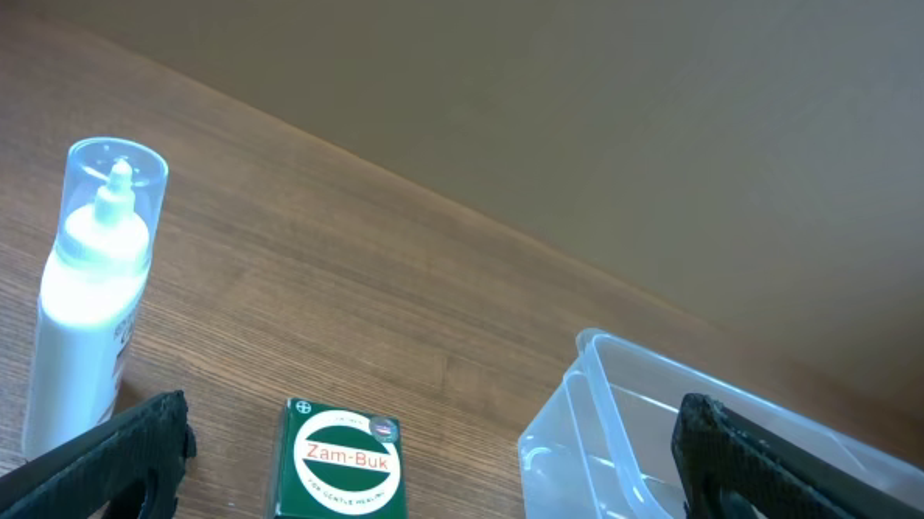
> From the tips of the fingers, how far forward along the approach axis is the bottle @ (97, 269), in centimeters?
6.8 centimeters
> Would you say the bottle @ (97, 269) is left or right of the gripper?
left
